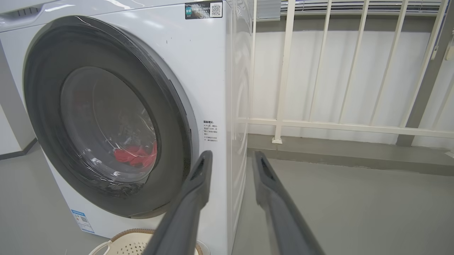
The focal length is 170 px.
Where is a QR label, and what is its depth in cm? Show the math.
Pixel: (203, 9)
Endpoints: (185, 11), (222, 9)
Span in pixels = sqrt((222 - 185)**2 + (11 - 9)**2) = 37 px
Actual span ~ 6.5 cm
Distance = focal length * actual span / span in pixels = 170 * 6.5 / 37 = 29.9 cm
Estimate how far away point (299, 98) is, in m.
1.304
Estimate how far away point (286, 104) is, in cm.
133.9
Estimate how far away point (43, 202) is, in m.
0.863
